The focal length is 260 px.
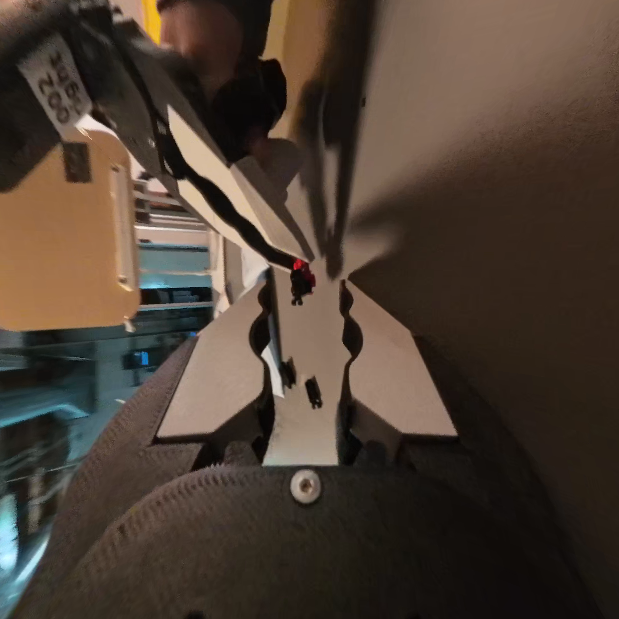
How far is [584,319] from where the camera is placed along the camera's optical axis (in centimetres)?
6.6

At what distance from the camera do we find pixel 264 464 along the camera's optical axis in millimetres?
333

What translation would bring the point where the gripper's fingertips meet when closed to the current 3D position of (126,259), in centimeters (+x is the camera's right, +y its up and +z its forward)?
(-31.9, 7.3, 30.0)

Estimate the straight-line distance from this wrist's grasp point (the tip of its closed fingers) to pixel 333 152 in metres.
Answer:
0.08

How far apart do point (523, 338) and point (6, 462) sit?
17.785 ft

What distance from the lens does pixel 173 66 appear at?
115 millimetres

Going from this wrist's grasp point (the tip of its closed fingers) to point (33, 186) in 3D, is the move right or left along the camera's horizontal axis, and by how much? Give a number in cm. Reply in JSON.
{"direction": "left", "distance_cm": 46.4}

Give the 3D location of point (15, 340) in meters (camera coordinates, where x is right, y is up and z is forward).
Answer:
(-3.186, -0.341, 2.819)

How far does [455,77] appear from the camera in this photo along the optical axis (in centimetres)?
9.3

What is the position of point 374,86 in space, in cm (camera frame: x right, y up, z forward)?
(3.2, 10.9, 12.7)

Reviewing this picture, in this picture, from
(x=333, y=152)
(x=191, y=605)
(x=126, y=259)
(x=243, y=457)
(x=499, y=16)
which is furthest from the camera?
(x=126, y=259)

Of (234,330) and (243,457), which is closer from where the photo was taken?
(243,457)

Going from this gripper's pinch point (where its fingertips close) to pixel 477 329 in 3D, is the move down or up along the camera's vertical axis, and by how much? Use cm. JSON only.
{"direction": "down", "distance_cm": 2.2}

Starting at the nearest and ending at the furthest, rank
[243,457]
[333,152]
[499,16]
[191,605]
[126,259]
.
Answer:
[191,605]
[243,457]
[499,16]
[333,152]
[126,259]

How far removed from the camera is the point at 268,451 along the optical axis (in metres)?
0.32

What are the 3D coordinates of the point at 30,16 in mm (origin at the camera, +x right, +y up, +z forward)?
(-130, 136, 121)

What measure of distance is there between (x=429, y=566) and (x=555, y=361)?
2.52 inches

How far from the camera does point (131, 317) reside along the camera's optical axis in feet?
1.54

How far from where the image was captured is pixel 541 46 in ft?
0.23

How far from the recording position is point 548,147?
0.07m

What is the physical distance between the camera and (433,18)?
0.10 meters

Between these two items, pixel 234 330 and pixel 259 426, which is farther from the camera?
pixel 234 330

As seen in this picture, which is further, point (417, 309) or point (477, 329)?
point (417, 309)

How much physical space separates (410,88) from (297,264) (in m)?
0.10

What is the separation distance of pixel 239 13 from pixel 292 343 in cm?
21.3

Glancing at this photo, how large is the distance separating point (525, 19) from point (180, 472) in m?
0.15

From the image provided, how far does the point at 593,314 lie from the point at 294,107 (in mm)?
227
